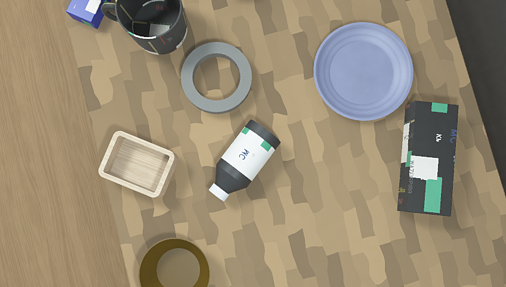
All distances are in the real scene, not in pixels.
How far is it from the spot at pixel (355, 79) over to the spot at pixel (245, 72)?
7.1 in.
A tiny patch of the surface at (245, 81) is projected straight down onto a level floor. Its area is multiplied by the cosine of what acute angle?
0 degrees.
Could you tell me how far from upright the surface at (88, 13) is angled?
90 degrees.
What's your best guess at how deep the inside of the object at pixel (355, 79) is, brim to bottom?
0.5 in.
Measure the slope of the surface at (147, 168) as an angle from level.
0 degrees.
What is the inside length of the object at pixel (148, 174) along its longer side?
3.4 in.
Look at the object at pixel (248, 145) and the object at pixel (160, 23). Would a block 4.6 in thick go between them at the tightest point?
Yes.
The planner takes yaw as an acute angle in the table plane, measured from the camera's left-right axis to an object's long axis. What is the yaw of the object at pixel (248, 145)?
53 degrees.
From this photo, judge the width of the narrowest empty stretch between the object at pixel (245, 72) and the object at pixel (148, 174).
3.2 in.
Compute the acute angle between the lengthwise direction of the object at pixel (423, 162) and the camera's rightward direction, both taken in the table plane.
84 degrees.
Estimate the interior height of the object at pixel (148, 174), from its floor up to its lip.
1.6 in.
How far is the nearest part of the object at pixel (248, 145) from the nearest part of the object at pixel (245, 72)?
1.2 in.
